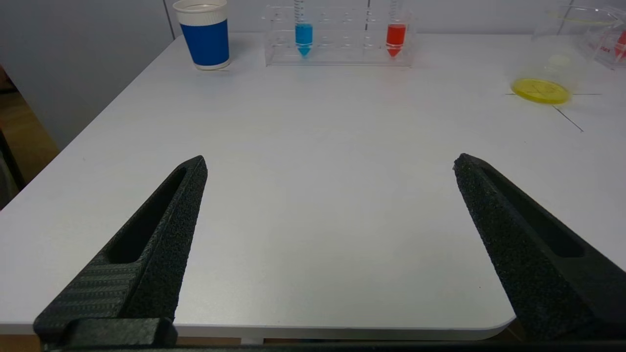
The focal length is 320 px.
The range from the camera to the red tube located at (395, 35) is 50 centimeters.
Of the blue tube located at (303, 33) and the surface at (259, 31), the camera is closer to the blue tube located at (303, 33).
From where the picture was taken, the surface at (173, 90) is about 45 centimeters away.
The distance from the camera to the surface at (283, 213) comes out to 28 centimeters.
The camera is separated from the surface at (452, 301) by 22 centimeters.
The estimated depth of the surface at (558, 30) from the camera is 40 centimeters.
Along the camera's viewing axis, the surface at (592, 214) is 28 centimeters out.
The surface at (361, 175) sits 32 centimeters from the camera.
